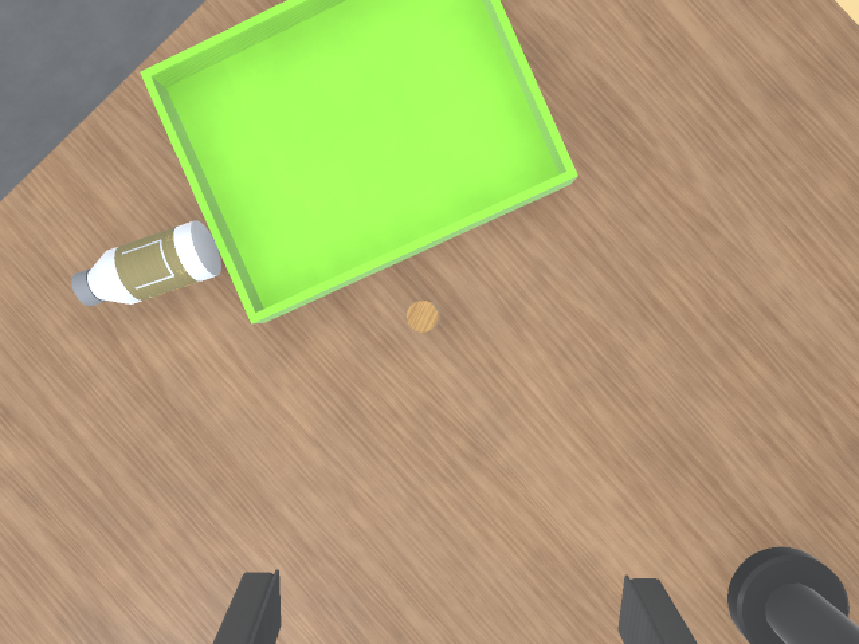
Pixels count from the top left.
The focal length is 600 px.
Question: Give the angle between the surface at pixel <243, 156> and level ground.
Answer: 0 degrees

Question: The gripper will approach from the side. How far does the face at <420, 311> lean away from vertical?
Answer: 90 degrees

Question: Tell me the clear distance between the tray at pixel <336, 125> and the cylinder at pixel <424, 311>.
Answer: 4.0 cm

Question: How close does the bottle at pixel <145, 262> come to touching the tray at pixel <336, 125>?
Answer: 0.9 cm

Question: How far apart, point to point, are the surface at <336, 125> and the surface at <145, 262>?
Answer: 19.5 cm

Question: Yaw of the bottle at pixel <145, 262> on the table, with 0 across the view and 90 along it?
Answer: 18 degrees

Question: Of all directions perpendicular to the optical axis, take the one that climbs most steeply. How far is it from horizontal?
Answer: 4 degrees

